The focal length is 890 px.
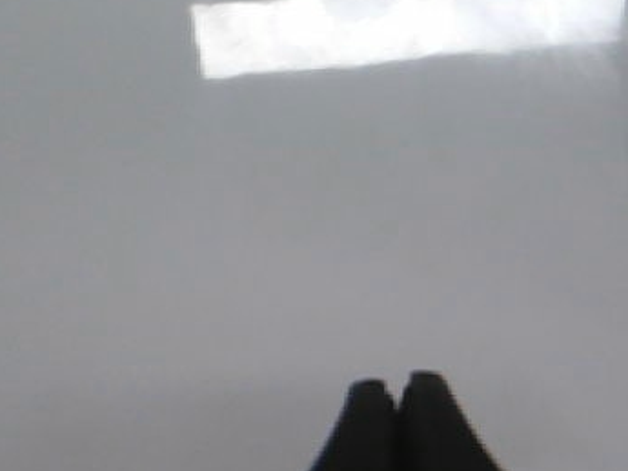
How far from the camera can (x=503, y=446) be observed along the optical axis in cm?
22.9

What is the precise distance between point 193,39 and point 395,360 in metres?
0.117

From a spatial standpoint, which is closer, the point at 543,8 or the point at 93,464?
the point at 93,464

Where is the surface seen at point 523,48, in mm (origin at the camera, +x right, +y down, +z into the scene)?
(64, -57, 265)

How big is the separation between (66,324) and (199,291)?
36 millimetres

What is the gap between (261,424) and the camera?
238 mm

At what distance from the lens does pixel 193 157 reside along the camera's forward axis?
26.6 cm

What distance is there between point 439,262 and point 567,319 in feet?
0.125

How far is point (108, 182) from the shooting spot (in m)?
0.266

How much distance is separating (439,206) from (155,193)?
0.082m

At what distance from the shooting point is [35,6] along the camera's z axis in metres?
0.286

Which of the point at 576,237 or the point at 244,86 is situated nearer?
the point at 576,237

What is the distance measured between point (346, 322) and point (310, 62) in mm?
82

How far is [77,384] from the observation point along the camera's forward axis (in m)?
0.247

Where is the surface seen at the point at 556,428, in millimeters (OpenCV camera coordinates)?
(63, 50, 229)

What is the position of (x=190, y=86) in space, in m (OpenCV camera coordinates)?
(-0.037, -0.045, 0.273)

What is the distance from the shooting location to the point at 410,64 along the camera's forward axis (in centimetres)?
26.8

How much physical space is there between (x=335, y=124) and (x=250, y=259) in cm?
4.7

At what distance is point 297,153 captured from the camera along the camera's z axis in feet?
0.861

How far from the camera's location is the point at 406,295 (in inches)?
9.65

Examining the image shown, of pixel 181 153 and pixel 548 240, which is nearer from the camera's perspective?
pixel 548 240
